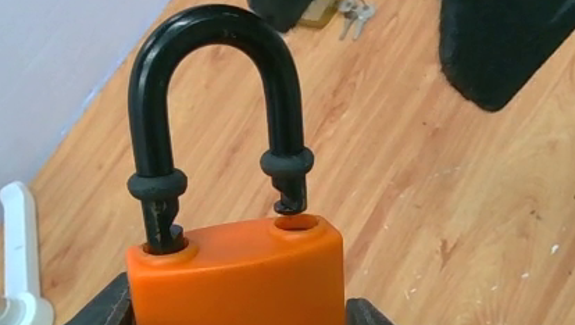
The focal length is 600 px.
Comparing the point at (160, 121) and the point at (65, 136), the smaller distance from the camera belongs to the point at (160, 121).
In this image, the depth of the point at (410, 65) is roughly 55.5 centimetres.
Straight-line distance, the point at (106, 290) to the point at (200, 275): 2.4 centimetres.
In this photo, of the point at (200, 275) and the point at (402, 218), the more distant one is the point at (402, 218).
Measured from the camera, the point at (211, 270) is 10.7 centimetres away.
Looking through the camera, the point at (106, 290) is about 11.8 centimetres away.
